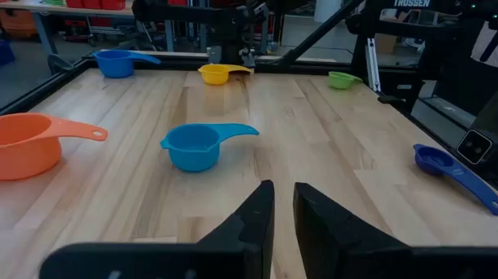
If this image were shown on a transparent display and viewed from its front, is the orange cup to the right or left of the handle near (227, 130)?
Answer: left
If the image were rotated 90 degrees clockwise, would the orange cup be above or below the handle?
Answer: above
